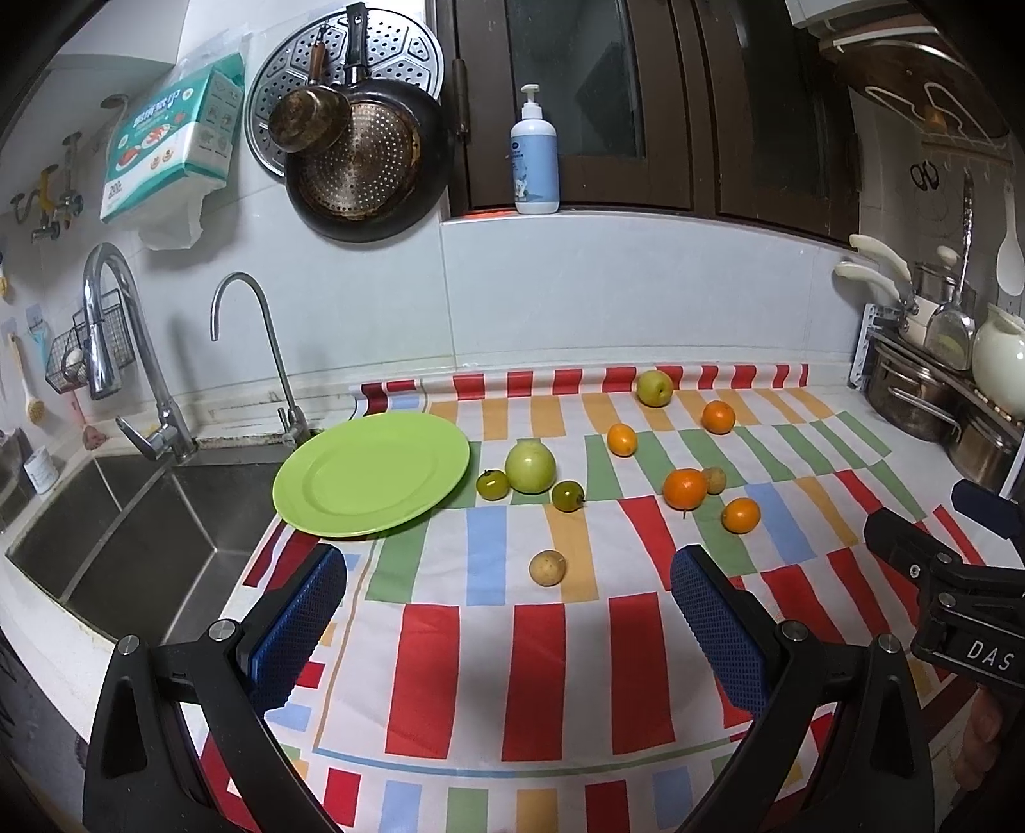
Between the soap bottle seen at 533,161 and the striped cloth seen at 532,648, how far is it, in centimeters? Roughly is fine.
Somewhere around 52 cm.
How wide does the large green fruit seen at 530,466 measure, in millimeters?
Around 49 mm, I'd say.
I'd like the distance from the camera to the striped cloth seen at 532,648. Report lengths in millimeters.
234 mm.
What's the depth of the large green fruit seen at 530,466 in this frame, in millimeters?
It's roughly 357 mm from the lens.
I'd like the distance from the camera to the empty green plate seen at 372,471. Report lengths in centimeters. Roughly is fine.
Looks like 41 cm.
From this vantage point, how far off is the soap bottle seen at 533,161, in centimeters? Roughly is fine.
41 cm, roughly.
